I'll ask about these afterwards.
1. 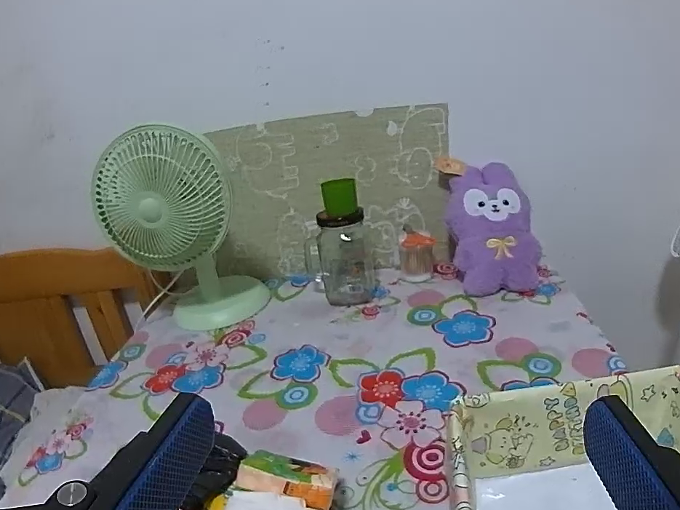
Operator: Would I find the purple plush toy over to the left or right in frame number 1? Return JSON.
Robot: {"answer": "right"}
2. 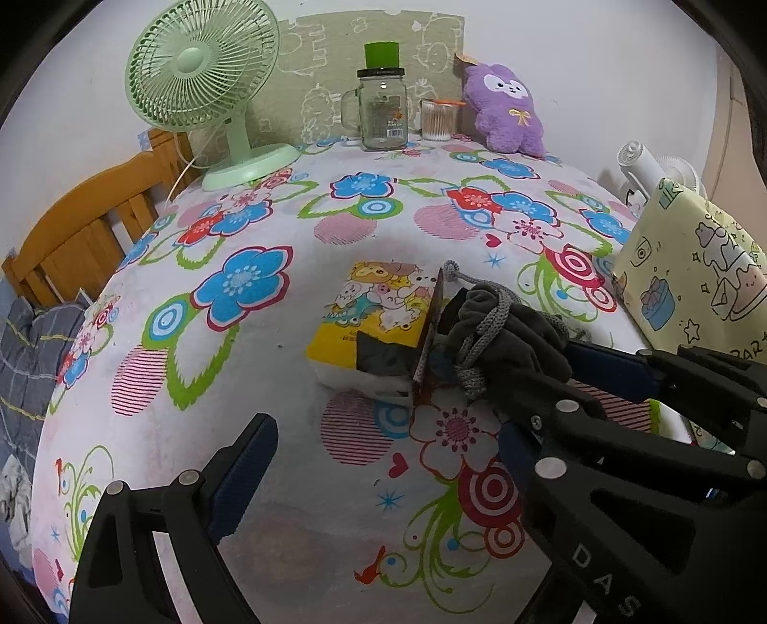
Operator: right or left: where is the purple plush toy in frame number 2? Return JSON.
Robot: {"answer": "right"}
